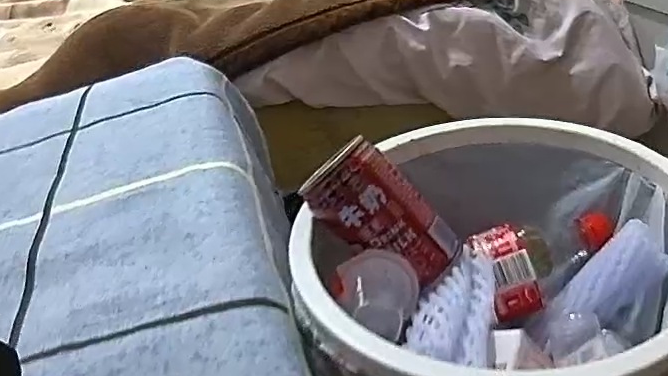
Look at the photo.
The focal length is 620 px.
How long is the red drink can in actual size?
(a) 40.2 cm
(b) 4.0 cm
(c) 8.6 cm
(d) 18.6 cm
Answer: (c)
How wide is the red drink can, for grasping purposes?
(a) 4.5 cm
(b) 7.0 cm
Answer: (a)
Of the two, the red cap and the red drink can, which one is farther back?
(a) the red cap
(b) the red drink can
Answer: (a)
